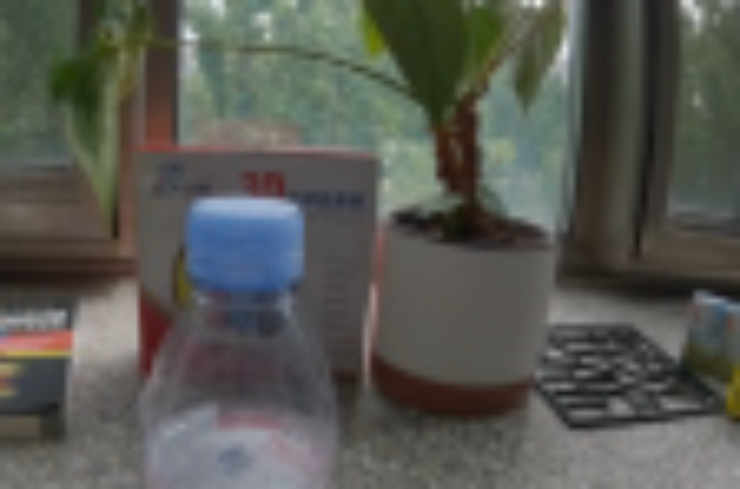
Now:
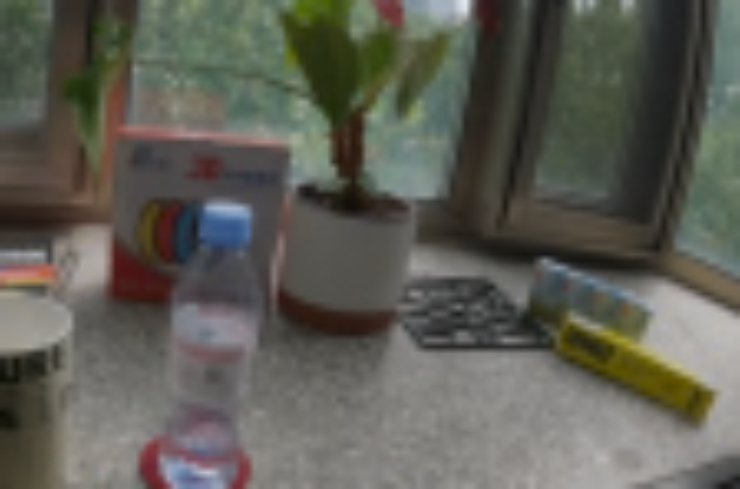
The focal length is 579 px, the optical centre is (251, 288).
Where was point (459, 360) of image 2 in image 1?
[618, 442]
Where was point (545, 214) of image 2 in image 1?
[675, 240]
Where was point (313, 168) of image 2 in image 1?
[412, 191]
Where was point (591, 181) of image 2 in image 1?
[716, 197]
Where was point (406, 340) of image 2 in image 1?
[549, 419]
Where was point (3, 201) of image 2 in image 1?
[27, 254]
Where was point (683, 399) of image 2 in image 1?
out of view
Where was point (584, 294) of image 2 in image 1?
out of view
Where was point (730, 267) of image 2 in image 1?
out of view
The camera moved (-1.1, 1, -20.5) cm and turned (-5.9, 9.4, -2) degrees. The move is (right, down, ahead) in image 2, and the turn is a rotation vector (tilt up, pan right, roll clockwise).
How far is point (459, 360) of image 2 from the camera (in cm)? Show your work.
In image 1: (618, 442)
Lens distortion: too large to triangulate
Depth: about 67.8 cm
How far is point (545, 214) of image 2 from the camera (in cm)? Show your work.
In image 1: (675, 240)
Lens distortion: too large to triangulate
Depth: about 105.5 cm
